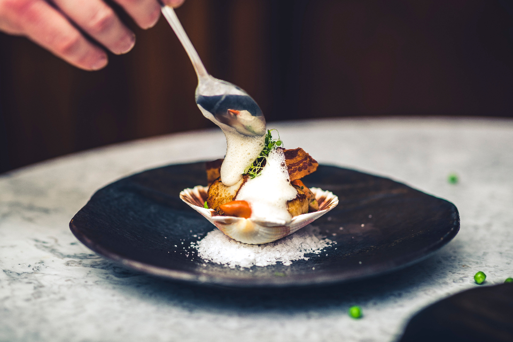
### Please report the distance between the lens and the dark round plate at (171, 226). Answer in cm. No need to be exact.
54

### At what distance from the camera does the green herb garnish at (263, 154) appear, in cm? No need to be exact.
52

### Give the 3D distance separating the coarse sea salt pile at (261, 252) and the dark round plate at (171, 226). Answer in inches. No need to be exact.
3

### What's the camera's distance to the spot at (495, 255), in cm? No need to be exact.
51

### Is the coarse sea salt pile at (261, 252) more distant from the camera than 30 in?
No.

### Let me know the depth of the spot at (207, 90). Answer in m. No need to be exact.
0.50

